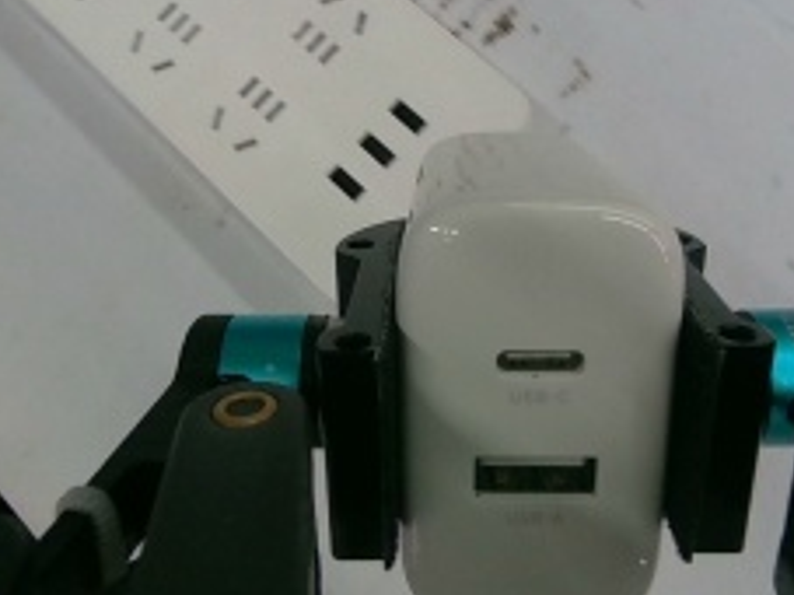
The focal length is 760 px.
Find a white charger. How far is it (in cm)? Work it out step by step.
Location: (540, 260)
Edge pixels: (403, 378), (669, 378)
Size in pixels = 669 − 403 = 266 px
Actual size ≈ 2.9 cm
Distance = focal length × actual size ÷ size in pixels = 760 × 2.9 ÷ 266 = 8.3 cm
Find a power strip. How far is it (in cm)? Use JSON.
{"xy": [292, 71], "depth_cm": 24.4}
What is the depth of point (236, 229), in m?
0.268
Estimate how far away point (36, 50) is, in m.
0.294
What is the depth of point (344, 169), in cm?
23.6
